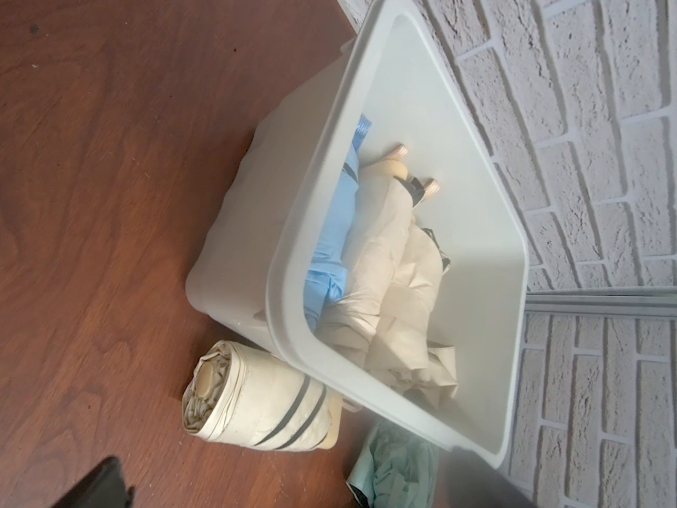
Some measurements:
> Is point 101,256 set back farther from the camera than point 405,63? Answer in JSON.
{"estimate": false}
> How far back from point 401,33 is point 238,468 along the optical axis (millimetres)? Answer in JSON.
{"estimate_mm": 46}
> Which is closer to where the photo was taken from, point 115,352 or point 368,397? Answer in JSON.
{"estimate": "point 368,397"}
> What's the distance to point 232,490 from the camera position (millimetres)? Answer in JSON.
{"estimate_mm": 276}
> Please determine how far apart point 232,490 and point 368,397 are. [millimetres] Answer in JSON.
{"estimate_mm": 183}
